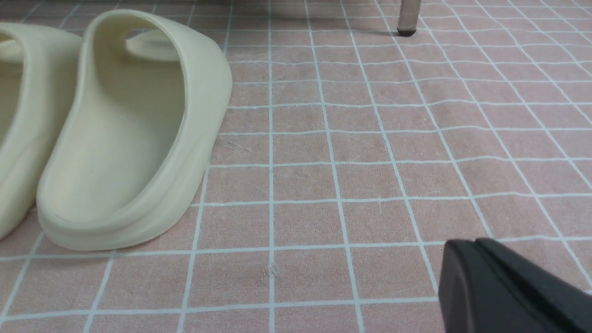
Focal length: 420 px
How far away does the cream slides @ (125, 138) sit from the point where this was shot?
319 mm
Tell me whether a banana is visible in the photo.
No, there isn't one
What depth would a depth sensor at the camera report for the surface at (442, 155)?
341 mm
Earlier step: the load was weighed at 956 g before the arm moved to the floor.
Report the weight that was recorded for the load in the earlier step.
956 g
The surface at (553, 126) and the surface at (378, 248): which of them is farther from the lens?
the surface at (553, 126)
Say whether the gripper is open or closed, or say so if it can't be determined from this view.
Can't tell from this view
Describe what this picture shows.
Cream-coloured slides sit at the left on a pinkish tiled floor with pale grout lines, with a furniture leg at the top and a dark part of the gripper at the lower right.
